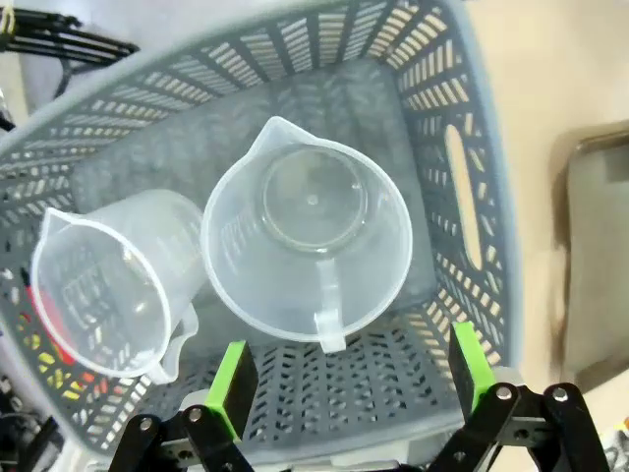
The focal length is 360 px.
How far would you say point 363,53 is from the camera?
219 mm

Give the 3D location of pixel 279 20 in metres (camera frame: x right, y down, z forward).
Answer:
(-0.015, -0.091, 0.127)

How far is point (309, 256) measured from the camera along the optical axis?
0.886ft

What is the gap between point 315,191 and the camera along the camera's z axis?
262 millimetres

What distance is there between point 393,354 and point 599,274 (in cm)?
24.4

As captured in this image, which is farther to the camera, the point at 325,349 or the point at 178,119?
the point at 178,119

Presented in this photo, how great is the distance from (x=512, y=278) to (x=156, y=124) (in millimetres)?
259

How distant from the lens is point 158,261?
0.552 ft

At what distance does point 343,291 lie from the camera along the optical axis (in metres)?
0.205

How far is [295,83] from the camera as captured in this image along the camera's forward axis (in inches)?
9.43

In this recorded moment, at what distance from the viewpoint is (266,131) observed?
0.142m

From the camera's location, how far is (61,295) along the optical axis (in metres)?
0.183

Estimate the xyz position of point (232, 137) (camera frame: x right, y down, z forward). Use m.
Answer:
(-0.061, -0.077, 0.250)

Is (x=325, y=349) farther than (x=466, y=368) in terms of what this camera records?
Yes

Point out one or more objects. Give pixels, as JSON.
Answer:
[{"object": "beaker", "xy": [306, 230]}]

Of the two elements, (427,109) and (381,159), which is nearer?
(427,109)

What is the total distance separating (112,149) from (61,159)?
4.5 centimetres

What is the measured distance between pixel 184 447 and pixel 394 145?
0.758 feet
